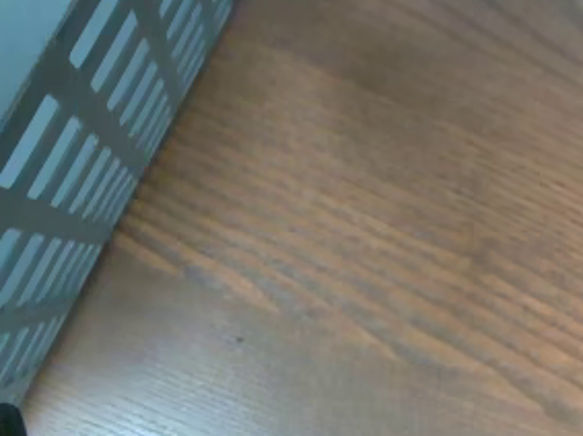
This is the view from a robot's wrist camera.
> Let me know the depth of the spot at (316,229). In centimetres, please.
I'd estimate 38.7 centimeters.
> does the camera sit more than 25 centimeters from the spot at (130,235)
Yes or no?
Yes
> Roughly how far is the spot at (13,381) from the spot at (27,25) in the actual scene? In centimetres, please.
About 19.6 centimeters apart.
